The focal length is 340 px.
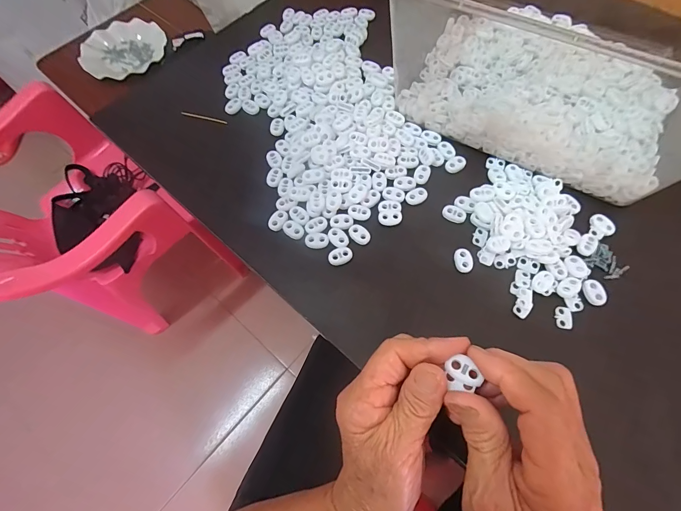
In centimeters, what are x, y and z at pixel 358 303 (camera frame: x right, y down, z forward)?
(1.6, 4.4, 30.9)

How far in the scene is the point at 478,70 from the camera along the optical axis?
1.293ft

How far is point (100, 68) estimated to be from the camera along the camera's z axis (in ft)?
2.451

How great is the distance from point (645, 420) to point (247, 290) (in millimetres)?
1052

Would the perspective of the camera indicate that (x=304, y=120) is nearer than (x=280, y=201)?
No

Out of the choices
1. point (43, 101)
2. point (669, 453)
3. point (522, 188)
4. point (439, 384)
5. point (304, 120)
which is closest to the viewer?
point (439, 384)

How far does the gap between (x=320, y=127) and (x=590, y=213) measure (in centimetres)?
28.2

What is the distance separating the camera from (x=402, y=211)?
1.097 feet

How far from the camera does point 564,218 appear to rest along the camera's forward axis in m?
0.316

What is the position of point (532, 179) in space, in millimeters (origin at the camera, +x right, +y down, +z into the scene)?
(192, -76, 338)

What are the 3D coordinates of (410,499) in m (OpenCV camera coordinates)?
(0.040, 0.139, 0.193)

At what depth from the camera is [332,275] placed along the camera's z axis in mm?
314

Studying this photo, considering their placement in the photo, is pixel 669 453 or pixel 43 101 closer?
pixel 669 453

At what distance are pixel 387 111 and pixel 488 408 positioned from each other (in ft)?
1.015

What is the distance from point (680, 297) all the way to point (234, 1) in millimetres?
889

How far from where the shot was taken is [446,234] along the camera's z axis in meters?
0.322

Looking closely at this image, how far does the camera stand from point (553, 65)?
373 millimetres

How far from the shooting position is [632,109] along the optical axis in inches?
14.02

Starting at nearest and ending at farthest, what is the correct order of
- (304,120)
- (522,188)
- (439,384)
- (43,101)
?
(439,384) < (522,188) < (304,120) < (43,101)

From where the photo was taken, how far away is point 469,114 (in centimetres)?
35.3

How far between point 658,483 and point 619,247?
0.187 m

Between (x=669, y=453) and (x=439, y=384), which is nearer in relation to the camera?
(x=439, y=384)

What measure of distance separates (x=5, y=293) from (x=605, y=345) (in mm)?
848
